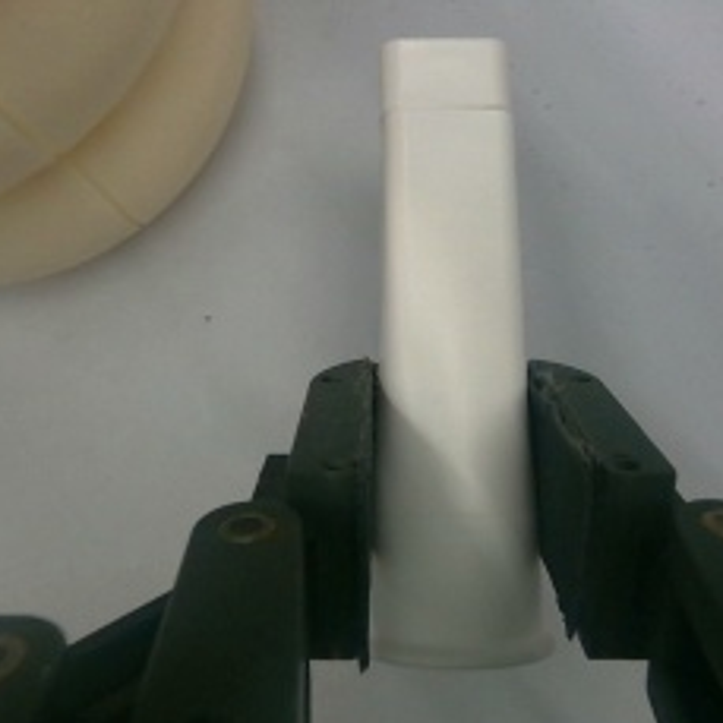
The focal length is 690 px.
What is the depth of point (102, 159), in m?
0.110
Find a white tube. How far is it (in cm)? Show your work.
Position in the image: (453, 560)
Endpoints: (460, 42), (460, 664)
Size in pixels = 664 - 42 = 622 px
Physical size ≈ 8.2 cm
Distance from the camera = focal length * physical size / size in pixels = 690 * 8.2 / 622 = 9.1 cm
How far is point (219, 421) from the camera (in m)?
0.134
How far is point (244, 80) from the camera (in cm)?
13.8
